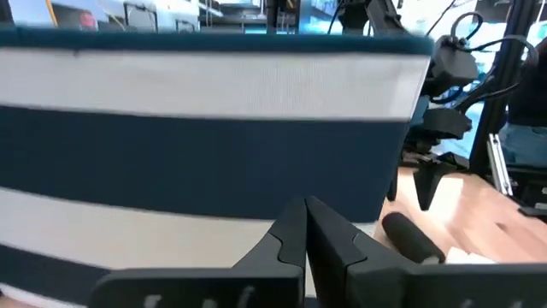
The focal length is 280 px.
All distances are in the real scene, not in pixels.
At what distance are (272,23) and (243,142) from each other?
1.269 meters

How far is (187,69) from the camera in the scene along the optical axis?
0.440 ft

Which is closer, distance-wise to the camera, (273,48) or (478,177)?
(273,48)

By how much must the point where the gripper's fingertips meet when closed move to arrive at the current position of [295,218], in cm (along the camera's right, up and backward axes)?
(-0.4, 0.0, 2.5)

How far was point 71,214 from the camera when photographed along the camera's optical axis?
0.647ft

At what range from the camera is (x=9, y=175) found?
192 millimetres

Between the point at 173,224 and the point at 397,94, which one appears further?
the point at 173,224

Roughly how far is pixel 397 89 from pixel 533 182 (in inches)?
31.75

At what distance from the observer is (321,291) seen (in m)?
0.081

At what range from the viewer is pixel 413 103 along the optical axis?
136 millimetres

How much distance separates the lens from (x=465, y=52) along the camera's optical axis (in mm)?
392

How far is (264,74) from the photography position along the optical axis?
133 mm

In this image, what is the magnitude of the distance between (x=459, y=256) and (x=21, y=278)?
515 millimetres

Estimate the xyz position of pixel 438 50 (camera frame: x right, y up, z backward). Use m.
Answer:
(0.228, 0.149, -0.383)

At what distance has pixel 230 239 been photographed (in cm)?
18.3

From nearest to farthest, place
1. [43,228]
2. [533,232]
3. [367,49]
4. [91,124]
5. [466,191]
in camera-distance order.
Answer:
1. [367,49]
2. [91,124]
3. [43,228]
4. [533,232]
5. [466,191]

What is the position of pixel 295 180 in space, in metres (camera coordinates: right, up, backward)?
(0.011, -0.013, -0.158)

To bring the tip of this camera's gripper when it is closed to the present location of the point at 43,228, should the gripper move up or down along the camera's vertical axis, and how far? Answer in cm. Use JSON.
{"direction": "down", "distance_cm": 3.7}

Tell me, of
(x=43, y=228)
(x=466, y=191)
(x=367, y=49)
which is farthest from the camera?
(x=466, y=191)

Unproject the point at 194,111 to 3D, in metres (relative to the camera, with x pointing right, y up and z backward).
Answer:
(-0.043, 0.024, -0.145)

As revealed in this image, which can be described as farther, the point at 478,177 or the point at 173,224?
the point at 478,177

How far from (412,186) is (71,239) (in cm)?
61.6

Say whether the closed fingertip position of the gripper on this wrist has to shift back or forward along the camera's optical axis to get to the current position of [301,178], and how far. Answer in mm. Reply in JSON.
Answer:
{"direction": "forward", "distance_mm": 47}

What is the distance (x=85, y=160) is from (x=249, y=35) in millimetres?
130

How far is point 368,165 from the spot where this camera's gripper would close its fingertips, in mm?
58

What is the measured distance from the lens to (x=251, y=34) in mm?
124

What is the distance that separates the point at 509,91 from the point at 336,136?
704 mm
